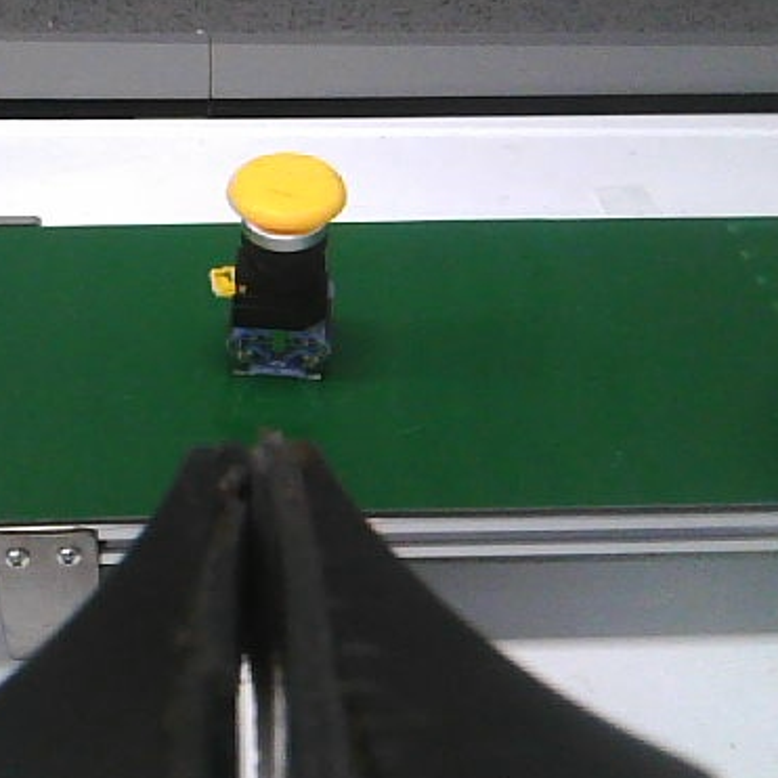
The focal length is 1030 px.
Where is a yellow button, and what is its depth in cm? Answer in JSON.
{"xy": [286, 191], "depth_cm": 32.8}
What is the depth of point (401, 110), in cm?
63.8
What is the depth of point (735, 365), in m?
0.368
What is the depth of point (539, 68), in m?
0.613
